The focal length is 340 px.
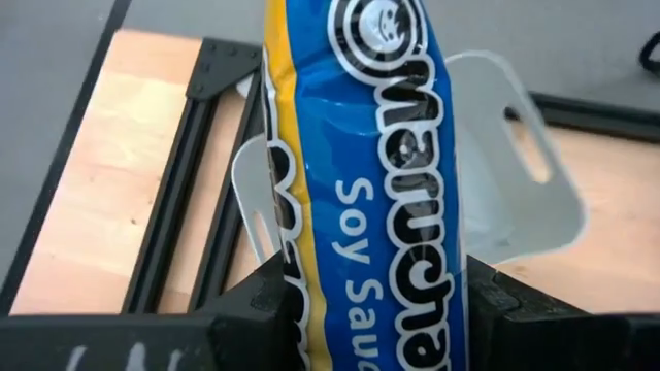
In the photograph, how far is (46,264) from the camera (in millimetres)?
292

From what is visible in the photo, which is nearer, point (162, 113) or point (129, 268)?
point (129, 268)

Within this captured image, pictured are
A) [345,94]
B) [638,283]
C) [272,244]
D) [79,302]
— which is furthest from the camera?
[79,302]

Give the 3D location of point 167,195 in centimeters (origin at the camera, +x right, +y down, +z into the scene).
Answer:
(-13.9, 0.6, 28.0)

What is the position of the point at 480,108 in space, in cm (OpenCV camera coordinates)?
(10.8, -5.9, 24.5)

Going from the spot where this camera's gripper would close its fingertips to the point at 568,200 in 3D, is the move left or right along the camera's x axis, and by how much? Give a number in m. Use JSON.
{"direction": "right", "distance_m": 0.134}

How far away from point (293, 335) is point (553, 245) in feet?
0.640

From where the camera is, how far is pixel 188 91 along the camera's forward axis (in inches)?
11.86

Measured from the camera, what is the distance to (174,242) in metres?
0.281

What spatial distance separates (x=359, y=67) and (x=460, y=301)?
47 millimetres

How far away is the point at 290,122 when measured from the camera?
0.060 meters

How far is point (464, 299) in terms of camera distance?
2.58 inches

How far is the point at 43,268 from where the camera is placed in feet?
0.956

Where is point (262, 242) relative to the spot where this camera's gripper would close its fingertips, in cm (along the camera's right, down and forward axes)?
(-5.5, 1.6, 10.7)

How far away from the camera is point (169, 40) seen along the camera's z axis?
0.325 meters

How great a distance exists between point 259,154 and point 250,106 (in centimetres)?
9.5

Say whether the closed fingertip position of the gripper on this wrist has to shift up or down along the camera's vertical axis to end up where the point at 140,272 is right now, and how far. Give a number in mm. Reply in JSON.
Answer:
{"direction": "down", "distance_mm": 49}

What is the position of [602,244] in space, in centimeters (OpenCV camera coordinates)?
(21.4, 4.4, 26.2)

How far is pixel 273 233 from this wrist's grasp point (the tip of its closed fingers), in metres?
0.125

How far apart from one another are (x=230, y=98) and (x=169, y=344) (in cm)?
30.2

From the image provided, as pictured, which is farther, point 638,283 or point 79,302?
point 79,302

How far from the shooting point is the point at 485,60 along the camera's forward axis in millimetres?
210

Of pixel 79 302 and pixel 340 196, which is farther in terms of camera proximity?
pixel 79 302

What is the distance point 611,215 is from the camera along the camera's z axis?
10.44 inches

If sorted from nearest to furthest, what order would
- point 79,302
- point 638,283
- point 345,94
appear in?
point 345,94
point 638,283
point 79,302

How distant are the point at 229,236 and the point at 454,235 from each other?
0.790 feet

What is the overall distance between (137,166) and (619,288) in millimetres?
410
